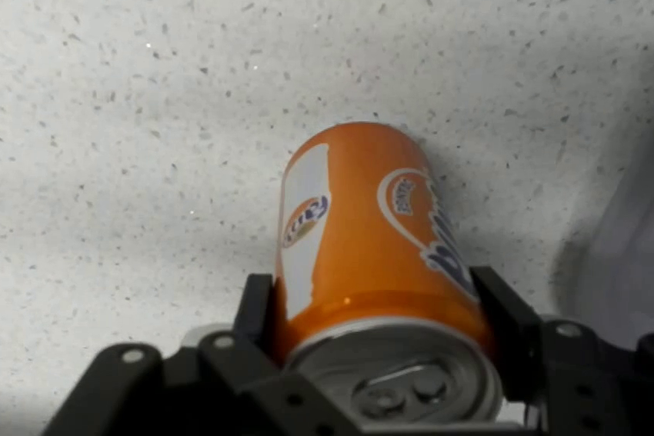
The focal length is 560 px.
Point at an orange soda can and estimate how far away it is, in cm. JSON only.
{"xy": [381, 328], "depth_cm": 12.9}
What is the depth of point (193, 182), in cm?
22.7
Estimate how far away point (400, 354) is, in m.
0.135
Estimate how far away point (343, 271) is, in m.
0.140
